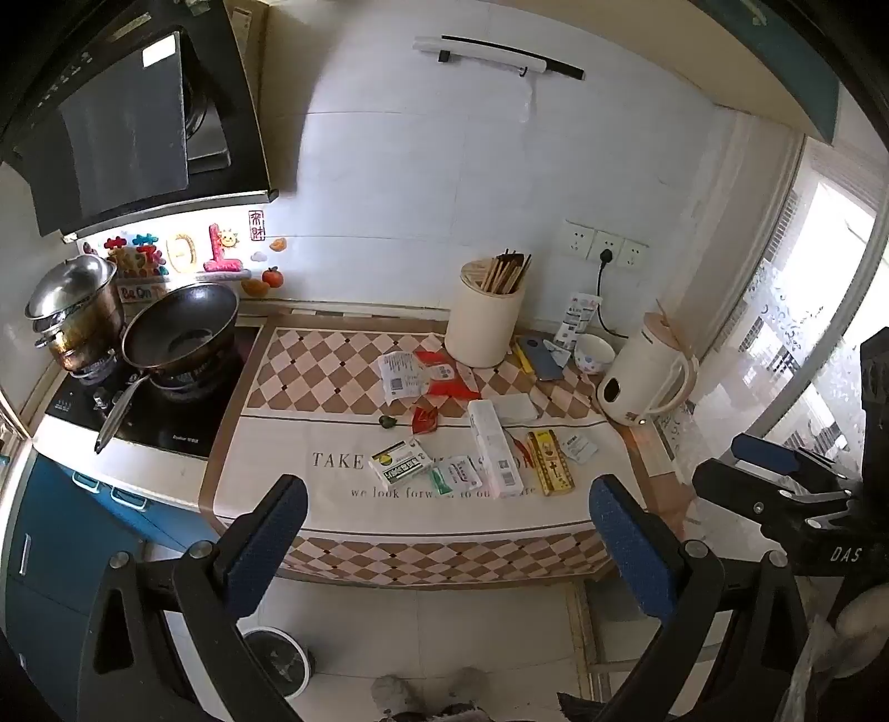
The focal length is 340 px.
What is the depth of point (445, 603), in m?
0.998
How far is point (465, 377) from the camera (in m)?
0.720
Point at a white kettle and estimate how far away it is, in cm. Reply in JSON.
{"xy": [649, 362], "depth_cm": 62.8}
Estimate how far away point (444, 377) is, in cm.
69.8
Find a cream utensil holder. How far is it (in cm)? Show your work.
Position in the image: (483, 319)
Endpoints: (451, 305), (515, 322)
Size in the image = √((515 - 451)² + (322 - 305)²) = 66 px
Real size ≈ 13.9 cm
Depth = focal length × real size / size in the image = 340 × 13.9 / 66 = 71.6 cm
